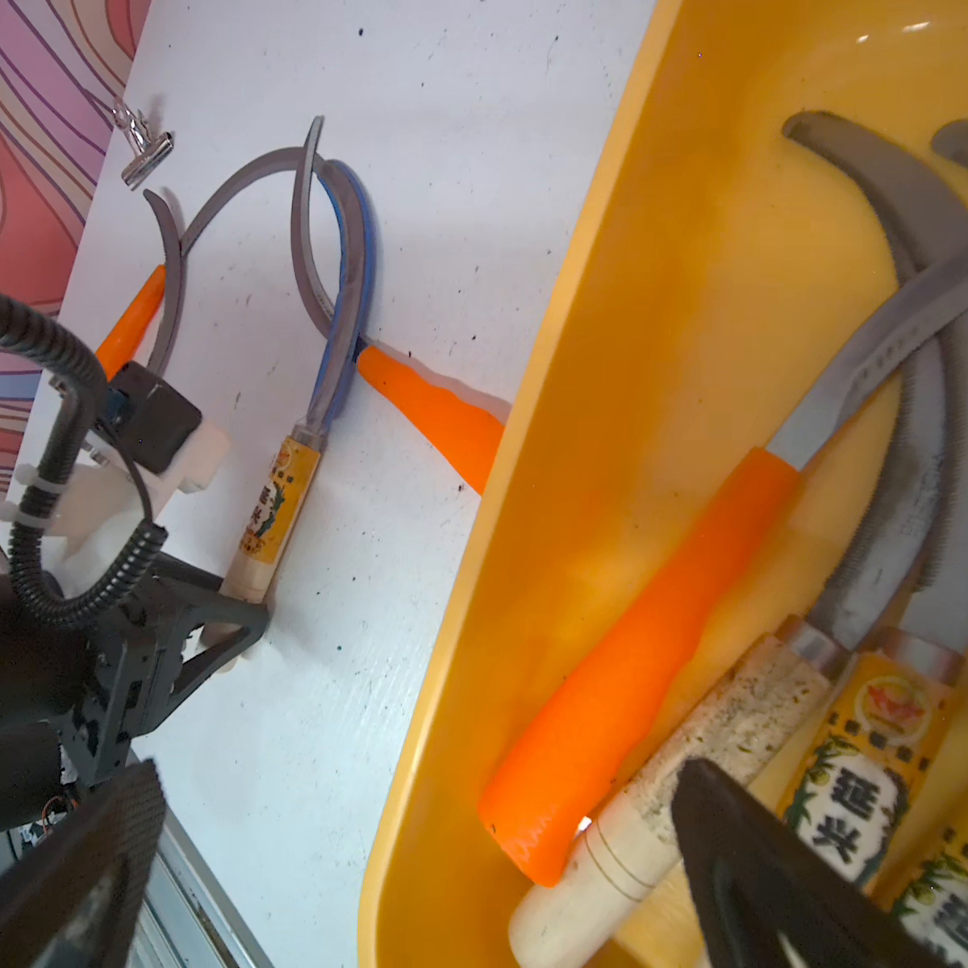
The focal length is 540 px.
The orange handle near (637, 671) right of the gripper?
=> Yep
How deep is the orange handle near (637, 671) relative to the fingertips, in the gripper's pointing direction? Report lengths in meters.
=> 0.066 meters
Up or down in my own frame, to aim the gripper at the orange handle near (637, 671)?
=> Down
